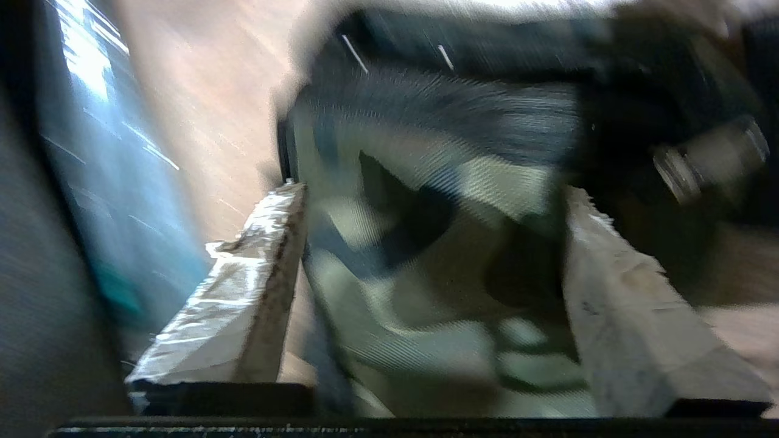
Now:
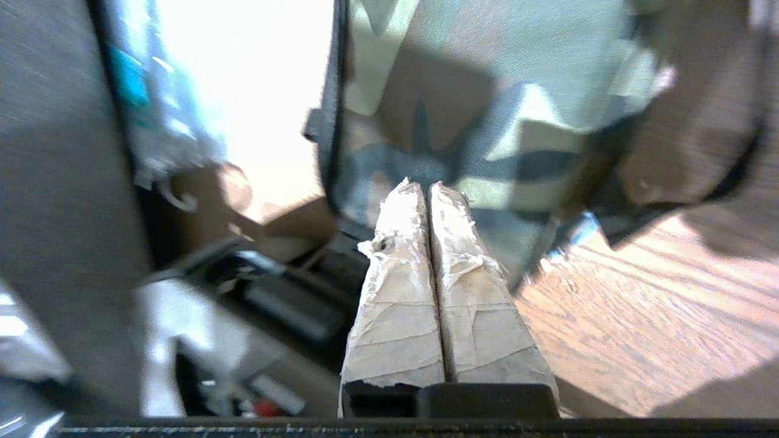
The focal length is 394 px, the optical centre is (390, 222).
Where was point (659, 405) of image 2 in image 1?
out of view
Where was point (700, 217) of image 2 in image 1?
out of view
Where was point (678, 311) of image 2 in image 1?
out of view
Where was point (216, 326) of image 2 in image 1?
out of view
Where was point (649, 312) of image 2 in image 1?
out of view
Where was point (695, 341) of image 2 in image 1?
out of view
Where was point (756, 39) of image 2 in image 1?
out of view
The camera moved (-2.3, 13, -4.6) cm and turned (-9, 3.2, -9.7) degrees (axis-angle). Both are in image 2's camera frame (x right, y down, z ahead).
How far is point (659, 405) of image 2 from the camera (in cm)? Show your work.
Same point in image 1: out of view, so can't triangulate
Estimated depth ≈ 48.3 cm
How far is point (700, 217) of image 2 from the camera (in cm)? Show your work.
Same point in image 1: out of view, so can't triangulate
Estimated depth ≈ 36.4 cm
